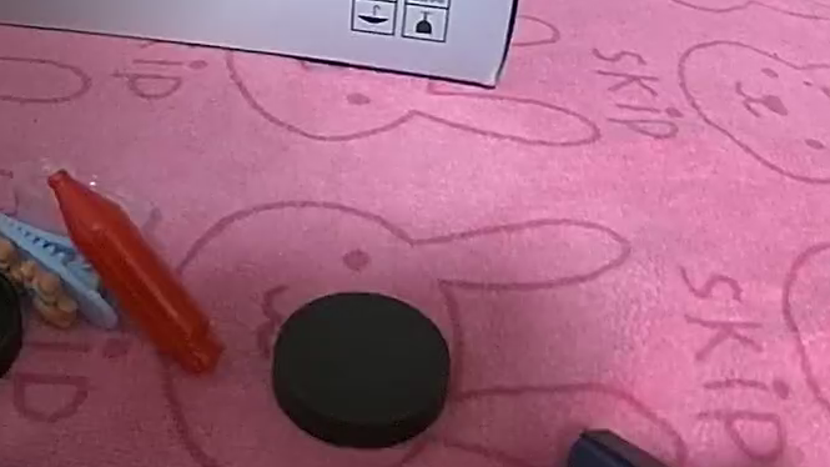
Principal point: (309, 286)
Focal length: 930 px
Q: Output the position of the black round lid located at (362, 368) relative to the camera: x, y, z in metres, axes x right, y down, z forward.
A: (0.015, 0.028, 0.168)
